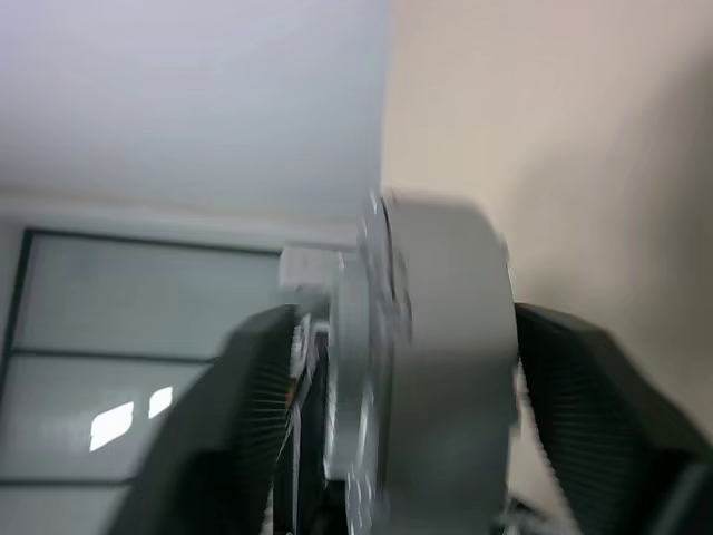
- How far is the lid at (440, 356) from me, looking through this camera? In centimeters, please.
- 8.2 cm from the camera.
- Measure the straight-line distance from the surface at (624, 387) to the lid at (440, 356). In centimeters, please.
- Somewhere around 2.9 cm.
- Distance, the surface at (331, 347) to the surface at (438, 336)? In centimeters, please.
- I get 2.6 cm.
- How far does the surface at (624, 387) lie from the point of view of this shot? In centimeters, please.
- Roughly 6.8 cm.
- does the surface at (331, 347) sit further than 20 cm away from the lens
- No
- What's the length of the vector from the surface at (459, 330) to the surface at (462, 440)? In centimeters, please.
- Best guess: 2.0 cm.
